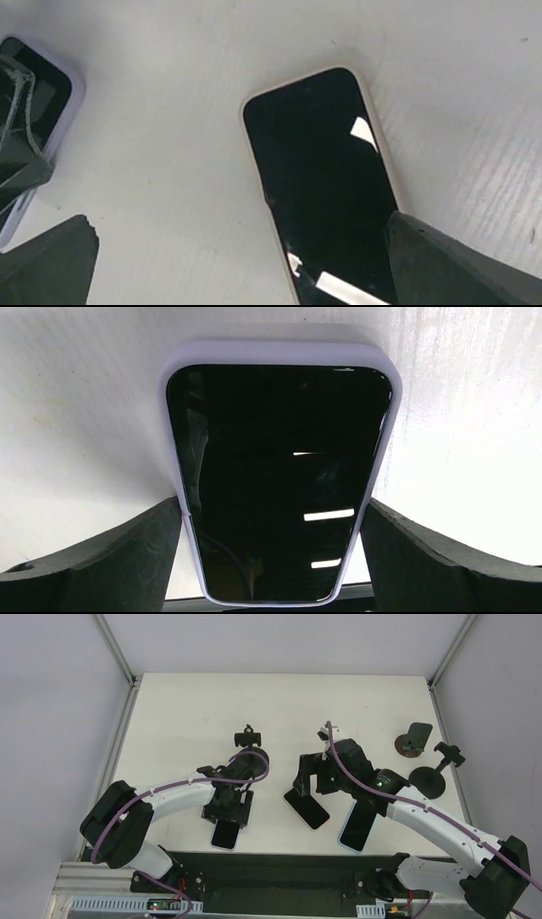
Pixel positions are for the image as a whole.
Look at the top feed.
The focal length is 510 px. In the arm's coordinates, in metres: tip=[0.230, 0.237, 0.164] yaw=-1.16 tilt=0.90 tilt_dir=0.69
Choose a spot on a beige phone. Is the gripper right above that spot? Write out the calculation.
Beige phone: pixel (322, 197)
Going straight down, the gripper lands at: (326, 188)
Offset right in the picture ≈ -0.002 m
Offset up in the picture ≈ -0.005 m
Picture right, in the arm's axes = (cos(yaw), sin(yaw)) = (cos(-1.16), sin(-1.16)) = (0.399, -0.917)
Picture up, in the arm's axes = (-sin(yaw), cos(yaw)) = (0.917, 0.399)
Move = offset right × picture right + offset up × picture up = -0.002 × (0.399, -0.917) + (-0.005) × (0.917, 0.399) = (-0.005, 0.000) m
Target = tip + move = (0.230, 0.237) + (-0.005, 0.000) = (0.225, 0.237) m
Distance to move = √((-0.005)² + 0.000²) = 0.005 m
Lined up (within 0.02 m)? 0.005 < 0.02, so yes
